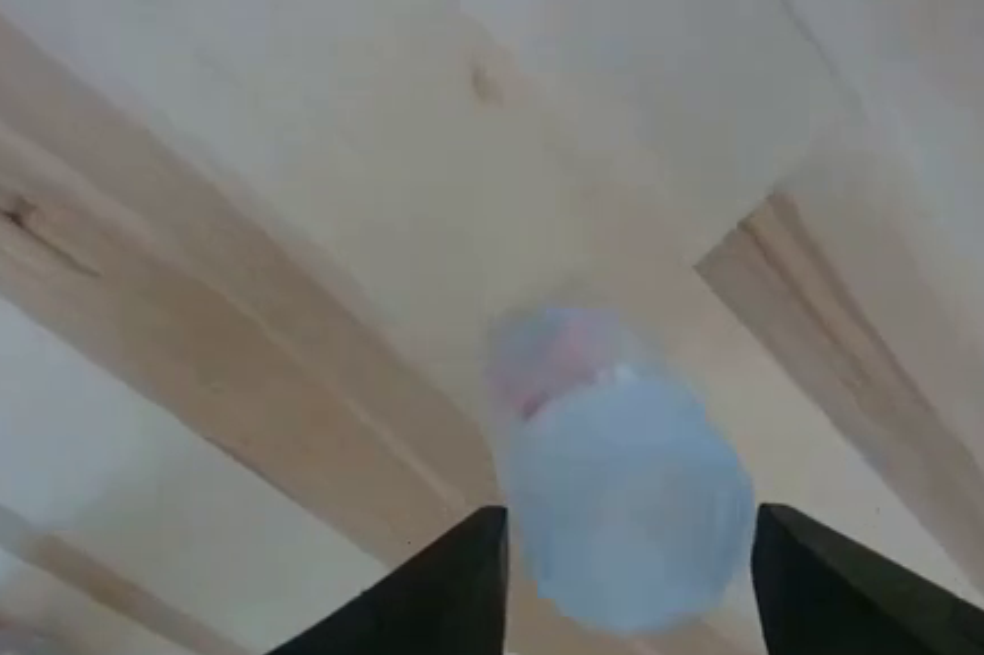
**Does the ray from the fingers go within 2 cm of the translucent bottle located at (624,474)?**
yep

